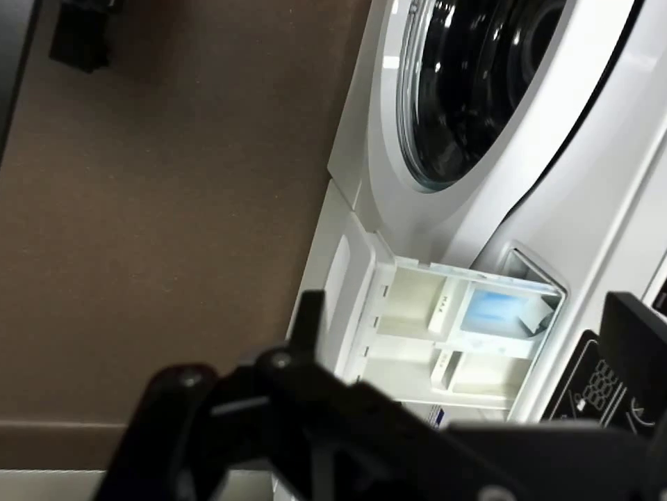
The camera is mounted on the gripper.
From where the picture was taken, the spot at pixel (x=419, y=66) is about 767 mm away.
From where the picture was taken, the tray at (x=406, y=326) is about 409 mm away.
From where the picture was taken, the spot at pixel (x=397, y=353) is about 411 mm away.
